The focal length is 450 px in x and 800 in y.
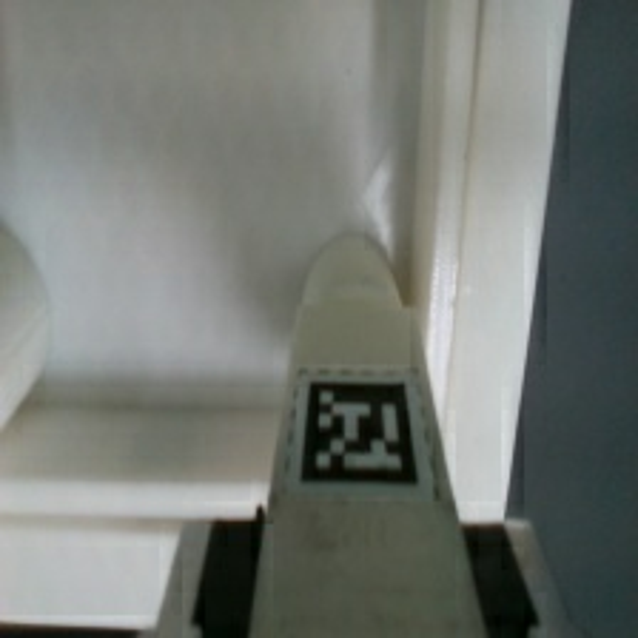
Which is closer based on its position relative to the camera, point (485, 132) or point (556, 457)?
point (485, 132)

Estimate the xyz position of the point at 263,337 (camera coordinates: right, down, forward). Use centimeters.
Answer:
(-2.0, 0.4, 14.9)

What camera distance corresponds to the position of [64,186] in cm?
13.7

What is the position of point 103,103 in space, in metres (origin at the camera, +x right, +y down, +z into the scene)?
(-0.064, -0.035, 0.133)

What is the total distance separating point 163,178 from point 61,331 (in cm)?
4.5

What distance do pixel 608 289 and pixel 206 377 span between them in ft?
0.45

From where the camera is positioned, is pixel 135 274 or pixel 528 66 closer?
pixel 528 66

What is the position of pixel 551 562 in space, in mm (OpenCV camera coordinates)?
(88, 54, 175)

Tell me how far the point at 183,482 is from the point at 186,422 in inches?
0.72

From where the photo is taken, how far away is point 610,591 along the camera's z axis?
17.8 centimetres

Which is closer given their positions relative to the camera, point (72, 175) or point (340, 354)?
point (340, 354)

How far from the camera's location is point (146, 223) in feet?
0.46

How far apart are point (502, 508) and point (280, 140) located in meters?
0.09

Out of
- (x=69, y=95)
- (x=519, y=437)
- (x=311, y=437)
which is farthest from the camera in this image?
(x=519, y=437)

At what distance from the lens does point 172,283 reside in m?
0.14

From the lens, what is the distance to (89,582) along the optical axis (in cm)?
13.5

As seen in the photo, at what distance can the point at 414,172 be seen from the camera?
0.460 feet

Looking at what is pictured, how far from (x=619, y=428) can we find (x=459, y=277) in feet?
0.29

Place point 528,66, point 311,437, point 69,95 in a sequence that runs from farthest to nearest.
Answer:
point 69,95, point 528,66, point 311,437

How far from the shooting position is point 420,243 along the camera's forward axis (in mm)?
134

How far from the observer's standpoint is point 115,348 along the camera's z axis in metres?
0.15

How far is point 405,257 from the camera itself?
0.15 metres

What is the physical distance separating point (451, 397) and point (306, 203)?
5.5 cm
